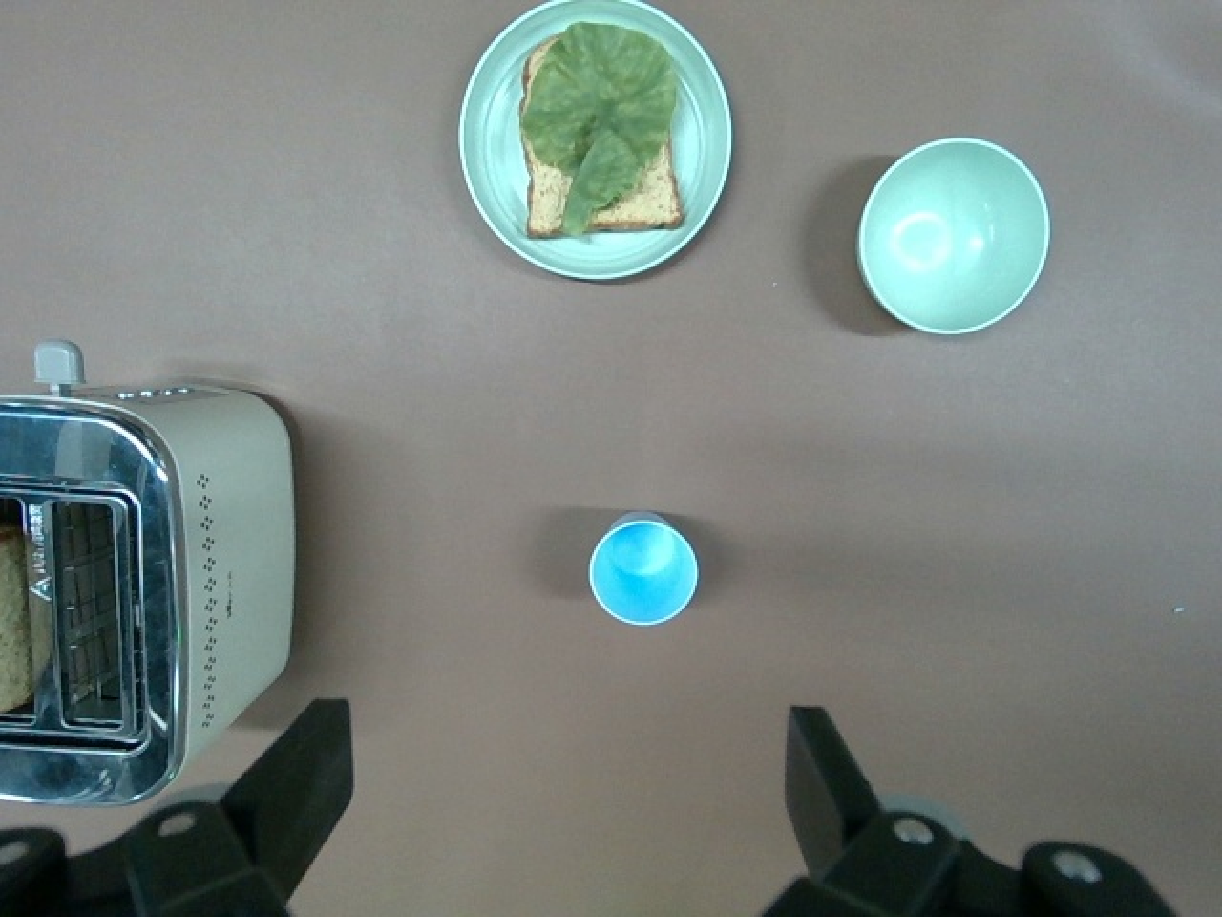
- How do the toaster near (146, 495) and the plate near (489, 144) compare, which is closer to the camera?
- the toaster
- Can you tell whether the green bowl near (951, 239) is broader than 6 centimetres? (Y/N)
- Y
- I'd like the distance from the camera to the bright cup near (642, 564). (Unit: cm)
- about 59.4 centimetres
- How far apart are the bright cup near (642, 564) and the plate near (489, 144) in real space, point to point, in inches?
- about 13.5 inches
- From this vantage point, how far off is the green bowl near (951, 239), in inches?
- about 22.2 inches
